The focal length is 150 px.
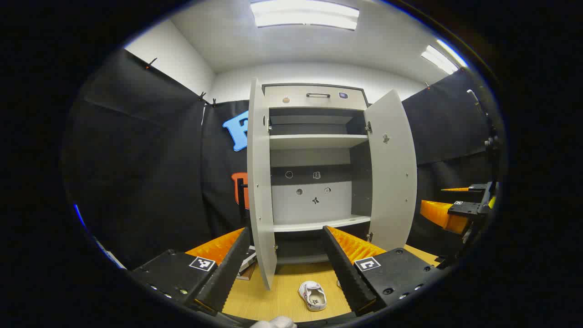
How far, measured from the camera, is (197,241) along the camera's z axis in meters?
0.718

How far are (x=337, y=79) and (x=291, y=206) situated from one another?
168.1cm

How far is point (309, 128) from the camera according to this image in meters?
0.793

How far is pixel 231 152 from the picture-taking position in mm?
992

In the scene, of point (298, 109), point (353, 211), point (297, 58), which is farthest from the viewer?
point (297, 58)

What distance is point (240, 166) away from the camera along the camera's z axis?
3.247 ft

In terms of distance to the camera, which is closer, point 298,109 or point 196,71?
point 298,109

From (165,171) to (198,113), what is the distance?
0.552 meters

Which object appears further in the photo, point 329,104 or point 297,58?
point 297,58

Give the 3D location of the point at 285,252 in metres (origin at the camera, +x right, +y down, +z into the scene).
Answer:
(-0.018, 0.480, 0.605)

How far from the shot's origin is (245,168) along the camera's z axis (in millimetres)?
992

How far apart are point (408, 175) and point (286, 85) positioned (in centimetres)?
65.2

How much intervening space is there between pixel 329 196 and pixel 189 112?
111.6 cm

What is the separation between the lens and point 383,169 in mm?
491

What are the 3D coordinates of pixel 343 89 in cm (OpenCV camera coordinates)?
(27.1, -44.0, 59.8)

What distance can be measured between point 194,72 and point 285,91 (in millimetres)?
1399

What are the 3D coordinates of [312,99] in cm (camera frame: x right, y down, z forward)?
(10.5, -33.6, 58.3)

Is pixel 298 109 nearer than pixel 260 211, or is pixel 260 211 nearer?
pixel 260 211

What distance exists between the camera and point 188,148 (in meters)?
0.798

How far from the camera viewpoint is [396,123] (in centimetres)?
39.8

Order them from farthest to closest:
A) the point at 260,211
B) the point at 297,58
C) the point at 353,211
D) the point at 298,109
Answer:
1. the point at 297,58
2. the point at 353,211
3. the point at 298,109
4. the point at 260,211

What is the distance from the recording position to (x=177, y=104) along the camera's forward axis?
66.0cm

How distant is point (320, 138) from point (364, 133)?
0.244 m
